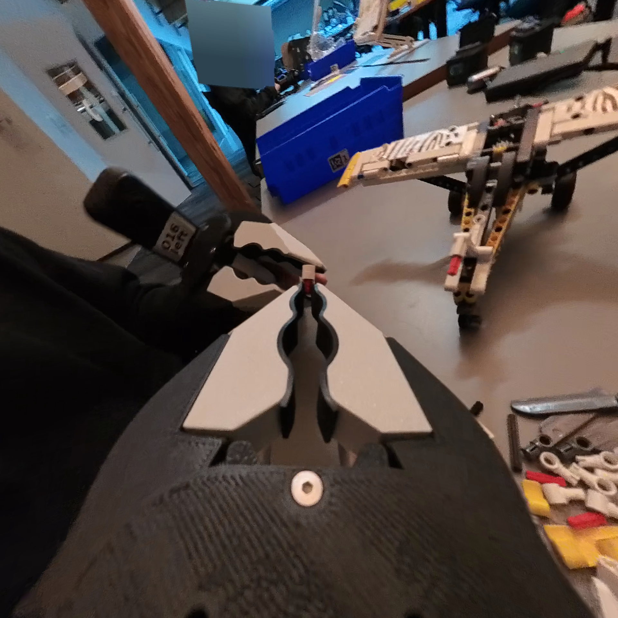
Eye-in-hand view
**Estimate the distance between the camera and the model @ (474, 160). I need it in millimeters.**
About 208 millimeters.

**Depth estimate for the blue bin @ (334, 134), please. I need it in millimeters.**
About 472 millimeters.

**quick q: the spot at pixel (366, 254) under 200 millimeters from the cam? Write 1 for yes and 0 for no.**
0

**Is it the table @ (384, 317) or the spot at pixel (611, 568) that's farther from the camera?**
The table @ (384, 317).

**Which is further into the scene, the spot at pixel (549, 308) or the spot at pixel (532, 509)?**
The spot at pixel (549, 308).

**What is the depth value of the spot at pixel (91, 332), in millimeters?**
About 271 millimeters.

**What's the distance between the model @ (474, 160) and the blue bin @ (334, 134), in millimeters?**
About 341 millimeters.

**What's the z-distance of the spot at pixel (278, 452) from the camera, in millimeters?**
About 207 millimeters.

